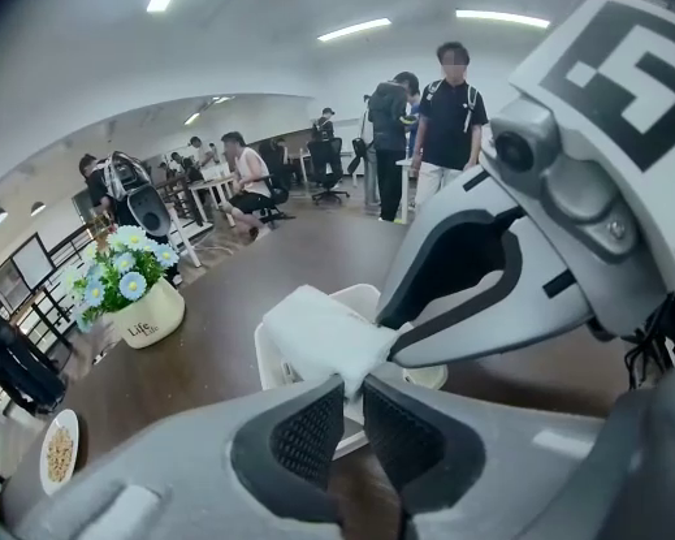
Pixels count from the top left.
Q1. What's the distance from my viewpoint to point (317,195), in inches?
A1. 142.4

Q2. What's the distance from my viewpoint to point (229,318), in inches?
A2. 11.6

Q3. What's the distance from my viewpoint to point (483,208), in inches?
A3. 3.2

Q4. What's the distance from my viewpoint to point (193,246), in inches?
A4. 102.2

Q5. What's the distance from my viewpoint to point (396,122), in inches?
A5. 59.8

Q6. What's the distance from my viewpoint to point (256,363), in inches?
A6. 8.8

